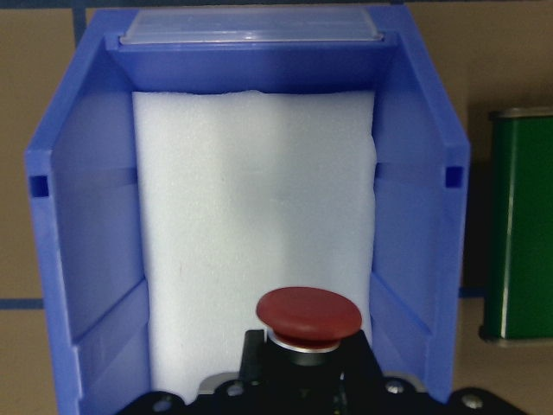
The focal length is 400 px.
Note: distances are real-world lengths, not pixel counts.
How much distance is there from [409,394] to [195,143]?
0.735 ft

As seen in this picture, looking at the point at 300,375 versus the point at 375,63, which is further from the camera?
the point at 375,63

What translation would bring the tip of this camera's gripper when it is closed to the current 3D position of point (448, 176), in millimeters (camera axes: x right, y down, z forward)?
(66, -72, 26)

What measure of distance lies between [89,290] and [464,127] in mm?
294

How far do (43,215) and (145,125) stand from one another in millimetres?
116

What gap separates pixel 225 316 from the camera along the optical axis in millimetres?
305

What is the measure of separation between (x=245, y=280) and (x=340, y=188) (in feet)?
0.322

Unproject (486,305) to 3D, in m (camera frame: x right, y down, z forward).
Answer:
(0.147, 0.068, 0.282)

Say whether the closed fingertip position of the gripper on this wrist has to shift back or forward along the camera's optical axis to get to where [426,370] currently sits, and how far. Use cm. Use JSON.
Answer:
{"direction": "forward", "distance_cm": 4.4}

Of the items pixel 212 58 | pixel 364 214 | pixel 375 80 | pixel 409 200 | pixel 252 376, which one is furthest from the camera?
pixel 364 214

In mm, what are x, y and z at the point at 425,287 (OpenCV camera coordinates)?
(77, 41, 209)

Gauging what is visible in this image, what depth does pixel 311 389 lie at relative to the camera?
0.115 m

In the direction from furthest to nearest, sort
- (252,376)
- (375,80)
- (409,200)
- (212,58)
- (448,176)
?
(375,80)
(212,58)
(409,200)
(448,176)
(252,376)

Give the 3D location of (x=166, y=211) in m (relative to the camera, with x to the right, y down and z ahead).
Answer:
(-0.082, 0.002, 0.292)

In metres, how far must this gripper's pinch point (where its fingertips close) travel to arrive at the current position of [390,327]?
0.117

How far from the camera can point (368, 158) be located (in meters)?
0.290

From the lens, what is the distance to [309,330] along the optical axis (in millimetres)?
129

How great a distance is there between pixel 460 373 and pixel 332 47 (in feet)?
0.964

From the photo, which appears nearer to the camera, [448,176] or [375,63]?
[448,176]

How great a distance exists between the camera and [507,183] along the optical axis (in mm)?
259

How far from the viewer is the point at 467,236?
1.094 ft

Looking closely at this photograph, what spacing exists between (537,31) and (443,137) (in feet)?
0.681

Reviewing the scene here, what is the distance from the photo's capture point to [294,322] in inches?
5.16

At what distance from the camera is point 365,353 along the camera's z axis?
0.409 ft

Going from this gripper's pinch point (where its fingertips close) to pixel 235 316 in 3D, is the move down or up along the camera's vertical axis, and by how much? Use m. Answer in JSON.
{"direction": "down", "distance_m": 0.024}

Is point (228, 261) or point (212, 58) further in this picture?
point (228, 261)

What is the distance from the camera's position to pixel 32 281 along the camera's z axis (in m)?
0.329
